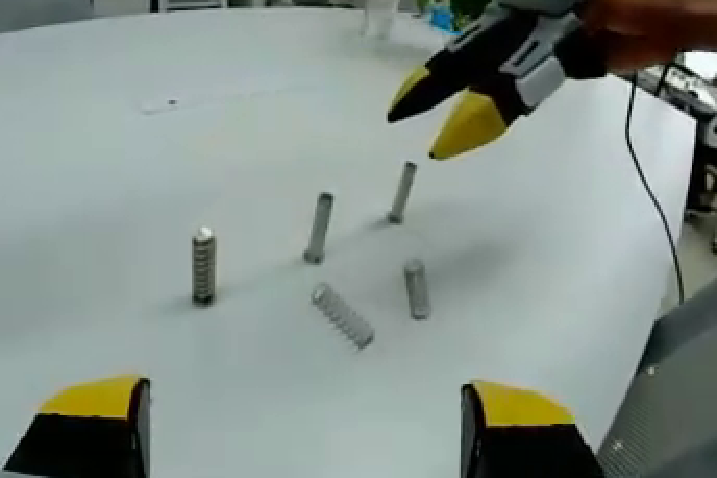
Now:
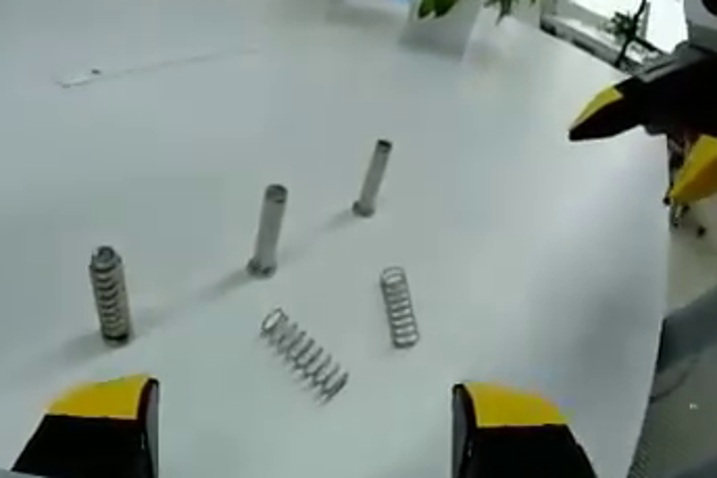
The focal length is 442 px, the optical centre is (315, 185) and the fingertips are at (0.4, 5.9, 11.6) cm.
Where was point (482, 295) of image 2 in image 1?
[499, 292]
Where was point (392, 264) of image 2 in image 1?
[414, 257]
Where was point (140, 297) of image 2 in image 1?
[219, 274]
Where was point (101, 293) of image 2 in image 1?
[197, 262]
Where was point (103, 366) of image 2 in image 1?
[190, 320]
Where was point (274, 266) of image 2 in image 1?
[323, 255]
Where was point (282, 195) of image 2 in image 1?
[330, 201]
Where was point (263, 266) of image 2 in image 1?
[315, 255]
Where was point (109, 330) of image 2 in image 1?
[199, 293]
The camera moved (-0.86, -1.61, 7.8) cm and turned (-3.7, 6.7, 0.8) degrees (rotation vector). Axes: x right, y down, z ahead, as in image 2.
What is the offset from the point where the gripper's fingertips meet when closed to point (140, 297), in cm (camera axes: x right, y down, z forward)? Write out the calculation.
Match in image 1: (219, 274)
Lens distortion: too large to triangulate
Estimated depth ~ 22.4 cm
Right of the camera ~ -9.6 cm
Down from the camera ~ 6.2 cm
Offset = (right, down, depth) - fingertips = (-9.6, 6.2, 22.4) - (0.4, 5.9, 11.6) = (-10.0, 0.3, 10.8) cm
Between the fingers? no
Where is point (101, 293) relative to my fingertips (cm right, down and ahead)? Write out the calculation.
Match in image 1: (197, 262)
Lens distortion: too large to triangulate
Estimated depth ~ 17.2 cm
Right of the camera ~ -9.3 cm
Down from the camera ~ 4.7 cm
Offset = (right, down, depth) - fingertips = (-9.3, 4.7, 17.2) - (0.4, 5.9, 11.6) = (-9.7, -1.2, 5.6) cm
Between the fingers? no
